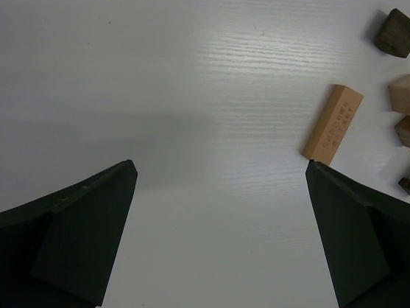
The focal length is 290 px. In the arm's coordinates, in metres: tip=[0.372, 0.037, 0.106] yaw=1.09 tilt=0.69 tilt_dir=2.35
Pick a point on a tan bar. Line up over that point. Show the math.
Tan bar: pixel (332, 123)
Spot straight below the gripper: (193, 128)
Offset right in the picture ≈ 0.126 m
Offset up in the picture ≈ 0.001 m
Picture right, in the arm's axes = (cos(yaw), sin(yaw)) = (cos(1.09), sin(1.09)) = (0.462, 0.887)
Picture up, in the arm's axes = (-sin(yaw), cos(yaw)) = (-0.887, 0.462)
Move = offset right * picture right + offset up * picture up = 0.126 * (0.462, 0.887) + 0.001 * (-0.887, 0.462) = (0.057, 0.112) m
Target = tip + move = (0.372, 0.037) + (0.057, 0.112) = (0.429, 0.149) m
Distance to move = sqrt(0.057^2 + 0.112^2) = 0.126 m
Lined up before moving (within 0.02 m)? 0.126 >= 0.02, so no
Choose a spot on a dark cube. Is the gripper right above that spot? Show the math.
Dark cube: pixel (397, 32)
Spot straight below the gripper: (193, 128)
Offset right in the picture ≈ 0.180 m
Offset up in the picture ≈ 0.081 m
Picture right, in the arm's axes = (cos(yaw), sin(yaw)) = (cos(1.09), sin(1.09)) = (0.462, 0.887)
Picture up, in the arm's axes = (-sin(yaw), cos(yaw)) = (-0.887, 0.462)
Move = offset right * picture right + offset up * picture up = 0.180 * (0.462, 0.887) + 0.081 * (-0.887, 0.462) = (0.011, 0.197) m
Target = tip + move = (0.372, 0.037) + (0.011, 0.197) = (0.383, 0.234) m
Distance to move = sqrt(0.011^2 + 0.197^2) = 0.197 m
Lined up (within 0.02 m)? 0.197 >= 0.02, so no
